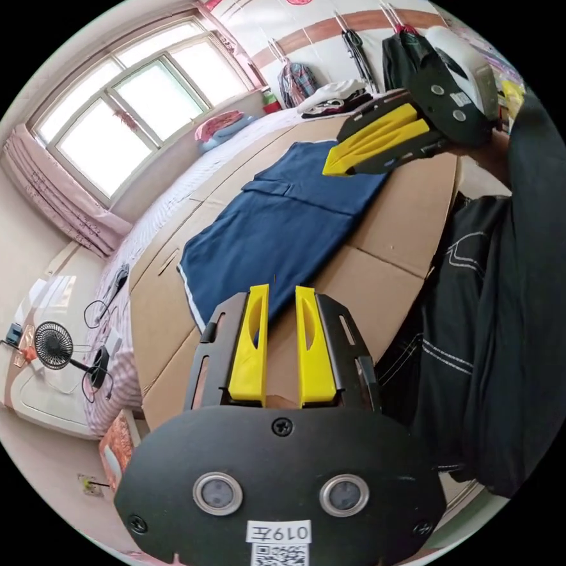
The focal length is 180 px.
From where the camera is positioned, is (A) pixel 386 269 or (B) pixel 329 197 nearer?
(A) pixel 386 269

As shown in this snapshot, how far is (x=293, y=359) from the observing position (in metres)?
0.347

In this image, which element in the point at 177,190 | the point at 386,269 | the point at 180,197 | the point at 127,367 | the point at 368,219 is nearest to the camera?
the point at 386,269

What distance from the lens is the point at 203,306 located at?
1.620ft

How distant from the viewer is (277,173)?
69.7 centimetres

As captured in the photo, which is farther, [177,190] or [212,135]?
[212,135]

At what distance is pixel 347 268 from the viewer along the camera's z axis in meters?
0.391

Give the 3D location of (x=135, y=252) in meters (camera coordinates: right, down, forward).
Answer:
(-1.712, -0.361, 1.650)

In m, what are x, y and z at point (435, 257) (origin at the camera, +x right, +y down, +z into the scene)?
(0.336, -0.058, 0.309)

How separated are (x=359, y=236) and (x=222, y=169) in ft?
4.794

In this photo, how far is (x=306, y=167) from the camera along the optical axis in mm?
636

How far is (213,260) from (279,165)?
534 millimetres

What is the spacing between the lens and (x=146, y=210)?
9.845 feet

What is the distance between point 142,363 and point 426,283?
98.8 centimetres

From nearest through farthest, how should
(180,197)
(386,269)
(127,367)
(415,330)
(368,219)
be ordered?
(415,330) < (386,269) < (368,219) < (127,367) < (180,197)

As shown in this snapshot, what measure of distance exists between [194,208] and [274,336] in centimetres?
113.3

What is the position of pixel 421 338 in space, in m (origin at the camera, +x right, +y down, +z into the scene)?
(0.252, 0.099, 0.261)

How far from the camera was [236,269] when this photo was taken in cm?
51.7

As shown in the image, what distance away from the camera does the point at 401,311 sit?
300 mm

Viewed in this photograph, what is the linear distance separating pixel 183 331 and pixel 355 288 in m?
0.537

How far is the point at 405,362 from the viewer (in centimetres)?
26.3

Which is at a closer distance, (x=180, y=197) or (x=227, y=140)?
(x=180, y=197)

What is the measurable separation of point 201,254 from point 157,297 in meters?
0.369
